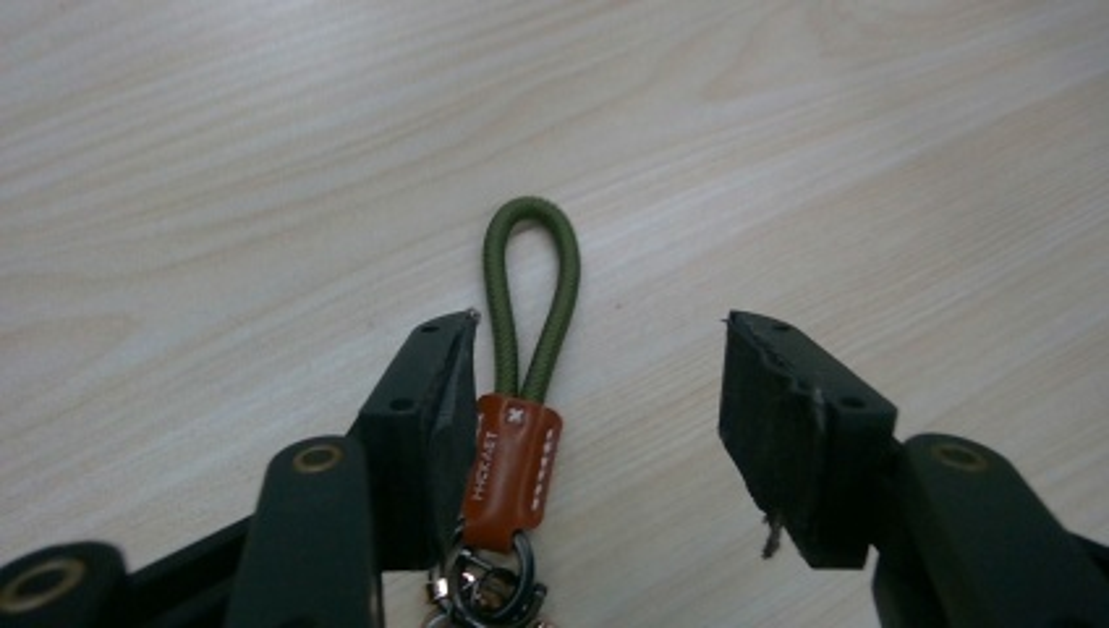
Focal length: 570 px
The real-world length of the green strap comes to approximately 6.3 cm.
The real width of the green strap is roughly 2.7 cm.
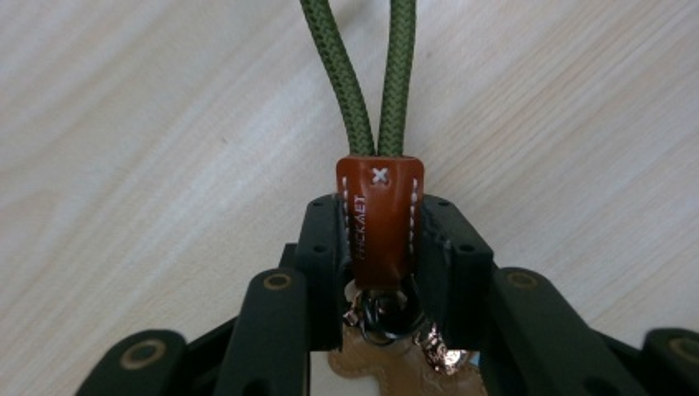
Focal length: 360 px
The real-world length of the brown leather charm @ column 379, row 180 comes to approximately 3.6 cm.
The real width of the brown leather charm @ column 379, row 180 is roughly 2.0 cm.
